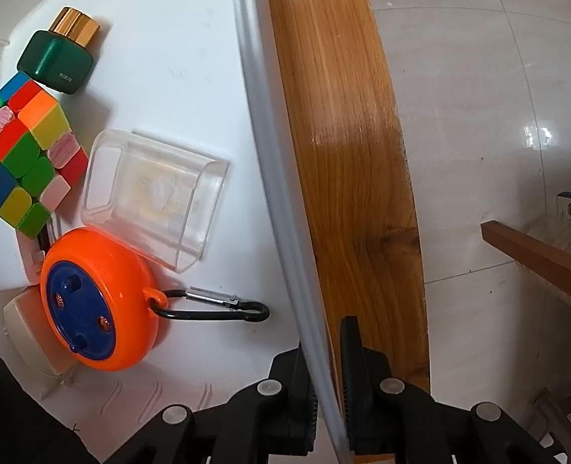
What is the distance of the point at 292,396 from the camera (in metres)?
0.07

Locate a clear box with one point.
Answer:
(155, 197)

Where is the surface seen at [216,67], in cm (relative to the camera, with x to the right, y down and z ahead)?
(-3.3, -7.3, 12.3)

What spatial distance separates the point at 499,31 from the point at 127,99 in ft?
3.32

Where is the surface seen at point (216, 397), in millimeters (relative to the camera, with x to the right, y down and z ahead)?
(-44, 96, 161)

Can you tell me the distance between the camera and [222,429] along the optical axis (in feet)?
0.20

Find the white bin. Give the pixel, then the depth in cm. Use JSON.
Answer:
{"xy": [265, 91], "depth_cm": 4.9}

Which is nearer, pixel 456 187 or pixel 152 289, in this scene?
pixel 152 289

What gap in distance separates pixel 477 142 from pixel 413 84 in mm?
241

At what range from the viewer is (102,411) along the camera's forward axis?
0.506ft

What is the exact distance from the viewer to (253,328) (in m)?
0.15

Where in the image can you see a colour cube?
[19,150]

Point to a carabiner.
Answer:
[215, 310]

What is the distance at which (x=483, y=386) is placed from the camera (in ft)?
2.90

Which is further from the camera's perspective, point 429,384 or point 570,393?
point 570,393

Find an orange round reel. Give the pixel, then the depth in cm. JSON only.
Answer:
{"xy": [97, 298], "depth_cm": 12.1}

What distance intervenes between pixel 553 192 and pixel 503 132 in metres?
0.27

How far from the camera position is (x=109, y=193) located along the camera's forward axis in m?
0.14

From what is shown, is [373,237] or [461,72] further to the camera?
[461,72]

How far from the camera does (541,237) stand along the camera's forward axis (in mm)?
659

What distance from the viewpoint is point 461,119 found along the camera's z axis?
0.71 meters

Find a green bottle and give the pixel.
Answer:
[57,55]

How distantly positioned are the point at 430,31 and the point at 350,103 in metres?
0.82
